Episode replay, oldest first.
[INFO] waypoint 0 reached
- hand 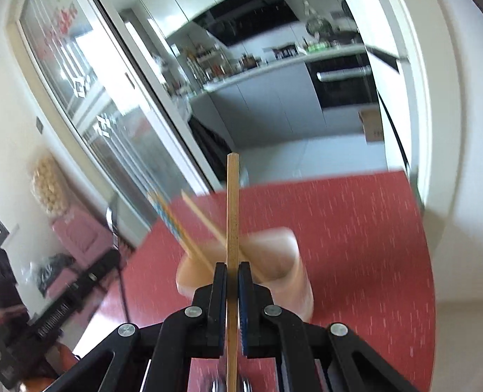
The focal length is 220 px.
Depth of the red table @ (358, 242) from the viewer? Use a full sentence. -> The camera depth at the red table @ (358, 242) is 1.1 feet.
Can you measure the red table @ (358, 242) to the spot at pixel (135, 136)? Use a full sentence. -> The red table @ (358, 242) and the spot at pixel (135, 136) are 2.6 feet apart.
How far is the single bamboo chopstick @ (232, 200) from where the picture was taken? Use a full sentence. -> As far as I can tell, the single bamboo chopstick @ (232, 200) is 0.4 feet from the camera.
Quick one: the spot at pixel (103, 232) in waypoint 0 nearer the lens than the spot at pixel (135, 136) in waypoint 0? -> Nope
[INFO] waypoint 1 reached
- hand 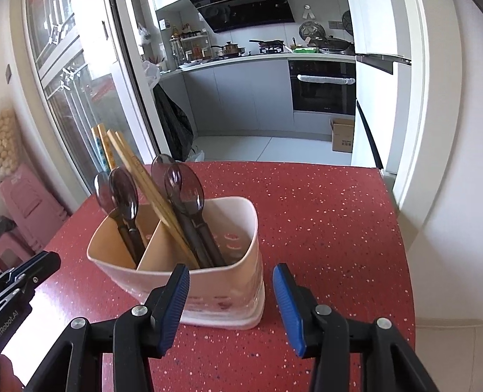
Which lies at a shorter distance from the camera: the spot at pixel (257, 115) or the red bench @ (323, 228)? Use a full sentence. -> Between the spot at pixel (257, 115) and the red bench @ (323, 228), the one closer to the camera is the red bench @ (323, 228).
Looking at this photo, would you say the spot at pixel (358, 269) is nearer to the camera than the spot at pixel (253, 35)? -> Yep
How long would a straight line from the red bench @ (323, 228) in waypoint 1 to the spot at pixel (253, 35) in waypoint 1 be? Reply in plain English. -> Straight-line distance, the red bench @ (323, 228) in waypoint 1 to the spot at pixel (253, 35) in waypoint 1: 7.3 feet.
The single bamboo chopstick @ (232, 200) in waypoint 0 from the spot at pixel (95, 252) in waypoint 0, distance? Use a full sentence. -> The distance separating the single bamboo chopstick @ (232, 200) in waypoint 0 and the spot at pixel (95, 252) in waypoint 0 is roughly 5.2 feet.
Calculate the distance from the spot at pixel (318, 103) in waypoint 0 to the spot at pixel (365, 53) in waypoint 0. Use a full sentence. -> distance from the spot at pixel (318, 103) in waypoint 0 to the spot at pixel (365, 53) in waypoint 0 is roughly 2.1 feet
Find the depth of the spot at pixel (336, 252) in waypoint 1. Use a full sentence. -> The depth of the spot at pixel (336, 252) in waypoint 1 is 0.9 feet.
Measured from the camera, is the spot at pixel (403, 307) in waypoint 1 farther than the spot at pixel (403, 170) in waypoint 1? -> Nope
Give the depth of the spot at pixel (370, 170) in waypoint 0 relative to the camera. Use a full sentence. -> The spot at pixel (370, 170) in waypoint 0 sits 4.2 feet from the camera.
